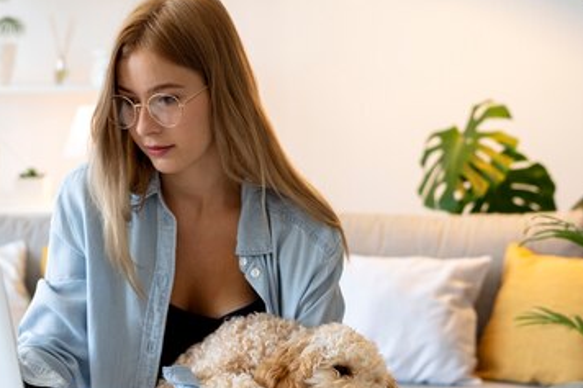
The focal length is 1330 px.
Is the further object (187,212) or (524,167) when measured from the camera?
(524,167)

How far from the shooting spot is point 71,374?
200cm

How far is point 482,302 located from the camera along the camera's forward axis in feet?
11.8

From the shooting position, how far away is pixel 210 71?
2.06 m

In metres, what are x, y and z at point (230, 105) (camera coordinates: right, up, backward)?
(-0.10, 0.14, -2.09)

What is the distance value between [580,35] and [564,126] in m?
0.29

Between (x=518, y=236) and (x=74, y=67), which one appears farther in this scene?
(x=74, y=67)

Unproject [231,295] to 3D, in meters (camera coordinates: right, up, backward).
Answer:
(-0.10, -0.16, -2.12)

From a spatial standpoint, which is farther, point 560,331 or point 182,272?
point 560,331

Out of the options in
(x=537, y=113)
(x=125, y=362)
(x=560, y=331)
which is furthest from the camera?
(x=537, y=113)

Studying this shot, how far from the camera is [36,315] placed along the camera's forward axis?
6.74 ft

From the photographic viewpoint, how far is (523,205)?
3978 millimetres

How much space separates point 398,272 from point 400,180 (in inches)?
36.0

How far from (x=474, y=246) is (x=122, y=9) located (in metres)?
1.52

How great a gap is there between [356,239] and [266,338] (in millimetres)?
1784

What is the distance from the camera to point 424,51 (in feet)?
14.0

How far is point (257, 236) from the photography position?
2100mm

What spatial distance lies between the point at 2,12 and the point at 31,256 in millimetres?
1108

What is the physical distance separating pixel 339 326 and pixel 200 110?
45 centimetres

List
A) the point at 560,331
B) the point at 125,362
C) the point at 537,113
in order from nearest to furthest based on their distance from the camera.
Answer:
the point at 125,362, the point at 560,331, the point at 537,113

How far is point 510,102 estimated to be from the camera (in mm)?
4268

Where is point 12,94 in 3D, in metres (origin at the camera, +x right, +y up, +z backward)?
(-0.94, 0.34, -4.44)

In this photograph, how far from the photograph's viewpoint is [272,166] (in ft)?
6.96
